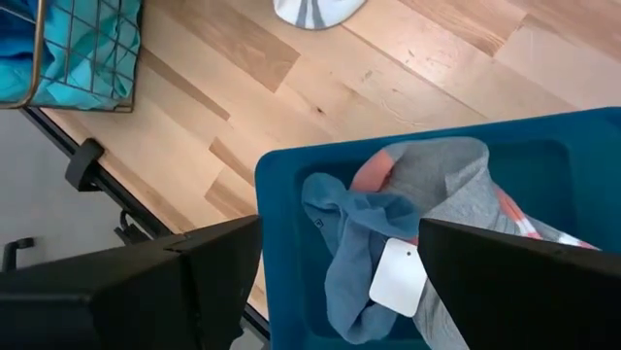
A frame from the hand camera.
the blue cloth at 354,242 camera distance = 0.229 meters
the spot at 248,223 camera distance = 0.097 meters
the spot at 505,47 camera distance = 0.265 meters
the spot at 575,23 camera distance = 0.251 meters
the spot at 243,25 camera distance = 0.326 meters
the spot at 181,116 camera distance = 0.345 meters
